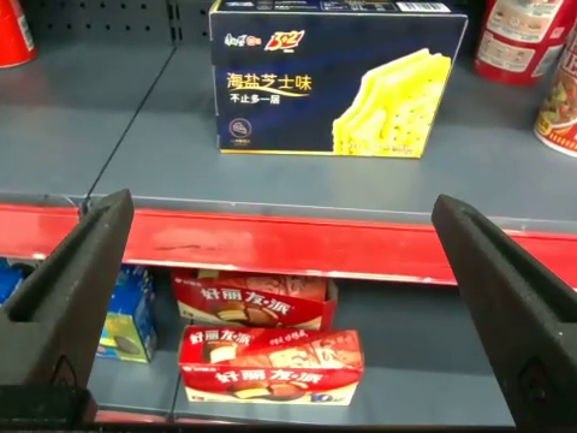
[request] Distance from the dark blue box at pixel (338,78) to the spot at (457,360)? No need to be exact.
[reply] Around 53 centimeters.
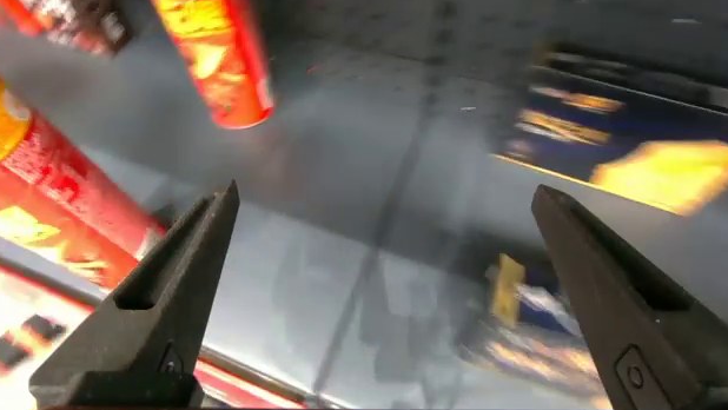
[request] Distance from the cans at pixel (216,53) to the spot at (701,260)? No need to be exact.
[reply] Around 46 centimeters.
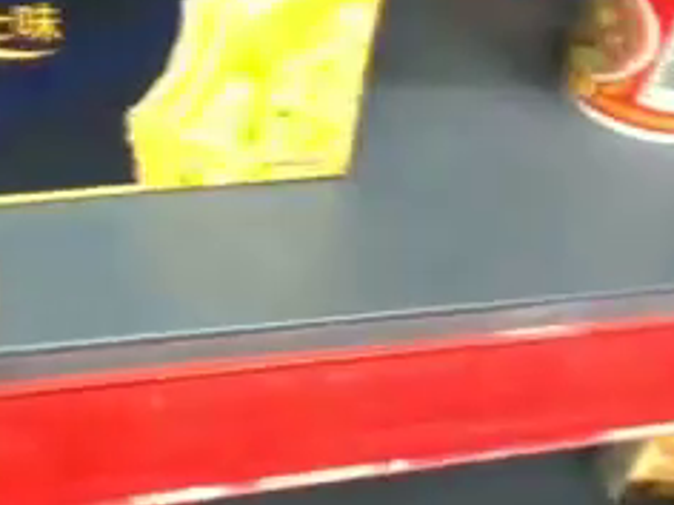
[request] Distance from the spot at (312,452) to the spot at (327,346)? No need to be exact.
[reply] Around 3 centimeters.
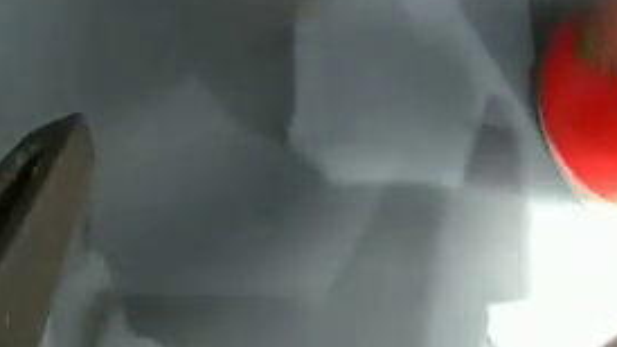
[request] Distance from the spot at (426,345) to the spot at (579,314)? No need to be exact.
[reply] Around 4 centimeters.
